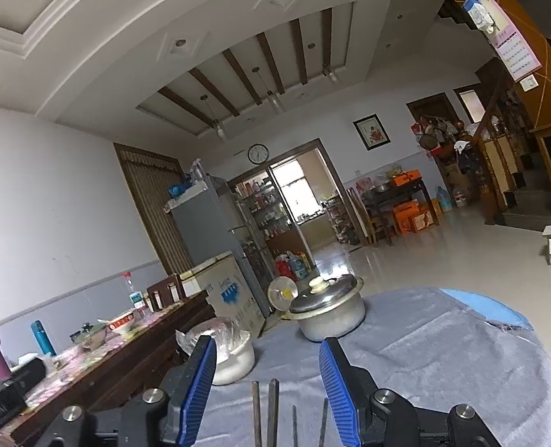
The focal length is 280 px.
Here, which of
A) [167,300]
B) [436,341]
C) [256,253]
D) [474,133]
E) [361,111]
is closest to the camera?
[436,341]

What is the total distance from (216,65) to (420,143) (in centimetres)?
364.5

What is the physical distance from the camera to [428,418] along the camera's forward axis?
0.062 metres

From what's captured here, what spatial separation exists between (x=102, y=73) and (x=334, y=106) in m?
3.898

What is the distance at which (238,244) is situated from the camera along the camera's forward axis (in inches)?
126.10

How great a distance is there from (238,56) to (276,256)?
3253 mm

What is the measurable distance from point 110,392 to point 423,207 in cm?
446.3

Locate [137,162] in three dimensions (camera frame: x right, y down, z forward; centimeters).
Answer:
(-168.1, -80.7, 314.0)

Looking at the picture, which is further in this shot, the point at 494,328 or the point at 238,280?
the point at 238,280

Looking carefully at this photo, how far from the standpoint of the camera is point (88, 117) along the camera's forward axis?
2.200 meters

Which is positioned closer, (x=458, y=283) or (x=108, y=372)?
(x=108, y=372)

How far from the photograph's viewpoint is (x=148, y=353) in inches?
27.66

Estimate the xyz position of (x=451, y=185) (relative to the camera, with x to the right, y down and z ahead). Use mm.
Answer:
(3103, -799, 4273)

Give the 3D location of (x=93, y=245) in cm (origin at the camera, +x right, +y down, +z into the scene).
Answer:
(-144.2, 12.3, 190.0)

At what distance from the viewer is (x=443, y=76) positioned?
4.260m

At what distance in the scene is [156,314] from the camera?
1028 mm

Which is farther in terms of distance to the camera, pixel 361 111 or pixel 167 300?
pixel 361 111

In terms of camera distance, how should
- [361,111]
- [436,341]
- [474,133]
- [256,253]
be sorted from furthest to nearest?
[361,111] > [256,253] > [474,133] > [436,341]

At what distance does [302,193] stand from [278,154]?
82.8cm

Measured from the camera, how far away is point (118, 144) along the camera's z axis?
2895mm

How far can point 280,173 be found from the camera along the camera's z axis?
5.130 m

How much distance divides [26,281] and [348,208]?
4.612m

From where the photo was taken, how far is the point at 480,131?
2.395 metres
